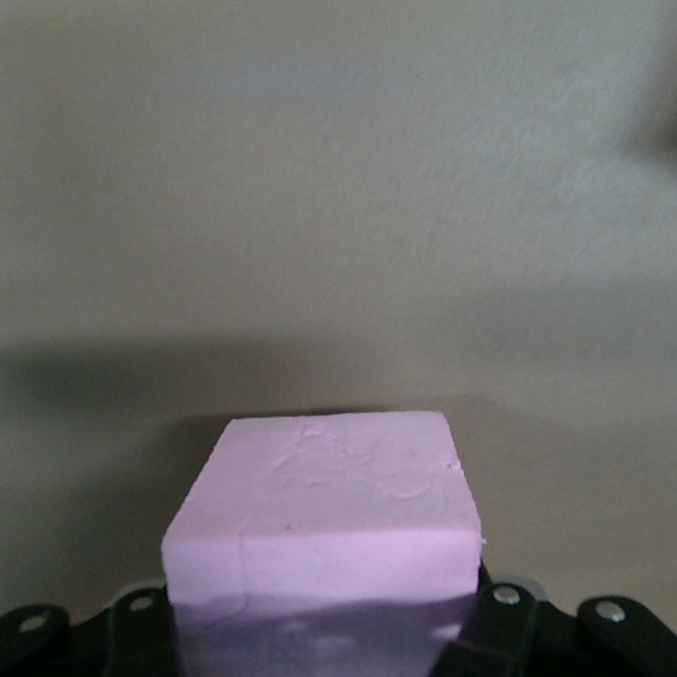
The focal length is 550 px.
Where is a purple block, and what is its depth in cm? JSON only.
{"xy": [322, 543], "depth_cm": 10.3}
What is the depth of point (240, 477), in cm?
12.7
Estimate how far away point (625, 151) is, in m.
0.195
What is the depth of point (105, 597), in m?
0.219
